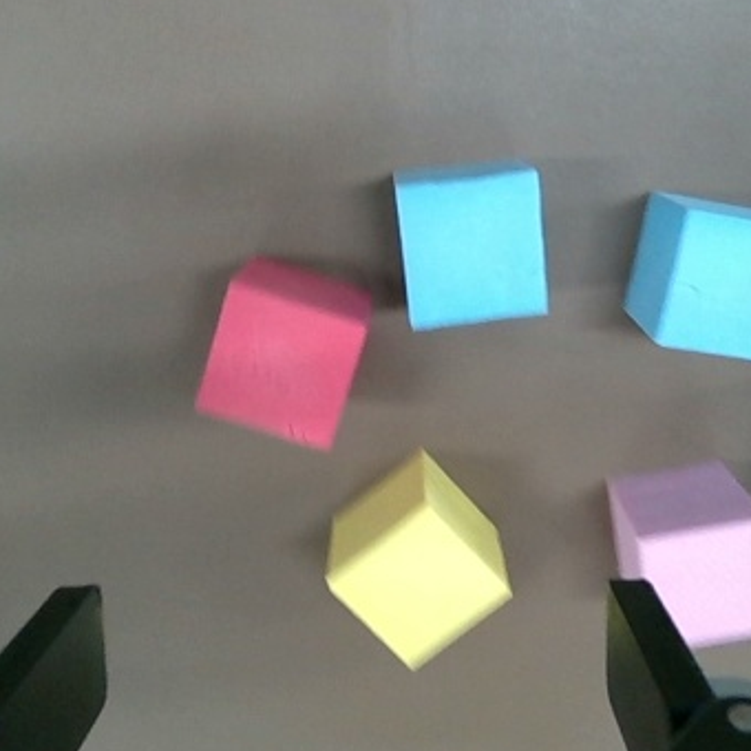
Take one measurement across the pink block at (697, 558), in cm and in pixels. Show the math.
Real span ≈ 8.4 cm
Edges: (683, 466), (710, 643)
Span in the image = √((710 - 683)² + (643 - 466)²) = 179 px
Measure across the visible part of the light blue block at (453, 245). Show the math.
Real span ≈ 5.7 cm
Edges: (403, 251), (542, 236)
Span in the image = √((542 - 403)² + (251 - 236)²) = 140 px
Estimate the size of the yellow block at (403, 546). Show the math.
Real span ≈ 8.2 cm
Edges: (363, 496), (467, 628)
Span in the image = √((467 - 363)² + (628 - 496)²) = 168 px
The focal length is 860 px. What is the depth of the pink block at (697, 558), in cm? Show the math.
Depth = focal length × real span / span in the image = 860 × 8.4 / 179 = 40.4 cm
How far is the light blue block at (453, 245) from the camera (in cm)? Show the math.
Depth = focal length × real span / span in the image = 860 × 5.7 / 140 = 35.0 cm
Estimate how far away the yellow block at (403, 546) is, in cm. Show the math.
Depth = focal length × real span / span in the image = 860 × 8.2 / 168 = 42.0 cm
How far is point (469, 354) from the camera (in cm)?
42.8
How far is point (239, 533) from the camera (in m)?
0.450
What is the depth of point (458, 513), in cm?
41.4
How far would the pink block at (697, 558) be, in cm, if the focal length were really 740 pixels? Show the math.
Depth = focal length × real span / span in the image = 740 × 8.4 / 179 = 34.7 cm
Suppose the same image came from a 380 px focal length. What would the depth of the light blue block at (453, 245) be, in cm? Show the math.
Depth = focal length × real span / span in the image = 380 × 5.7 / 140 = 15.5 cm
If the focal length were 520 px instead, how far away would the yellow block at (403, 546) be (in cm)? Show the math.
Depth = focal length × real span / span in the image = 520 × 8.2 / 168 = 25.4 cm
